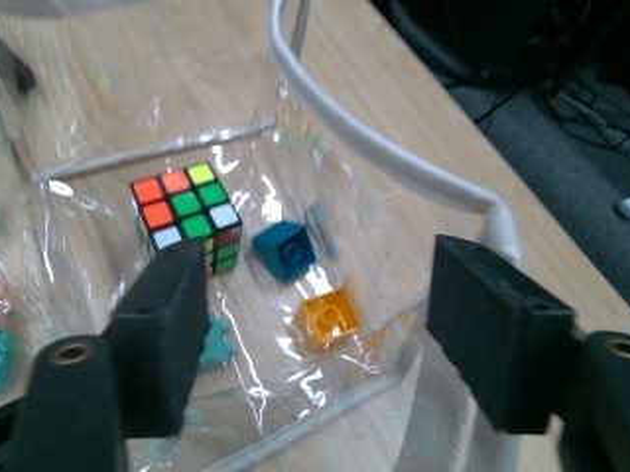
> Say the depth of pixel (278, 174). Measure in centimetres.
approx. 36.6 centimetres
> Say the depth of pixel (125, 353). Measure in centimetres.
approx. 6.7 centimetres
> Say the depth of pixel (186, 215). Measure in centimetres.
approx. 25.7 centimetres
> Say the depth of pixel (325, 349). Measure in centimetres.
approx. 29.6 centimetres
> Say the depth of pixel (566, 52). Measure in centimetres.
approx. 165.0 centimetres
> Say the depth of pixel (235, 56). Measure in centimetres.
approx. 43.4 centimetres
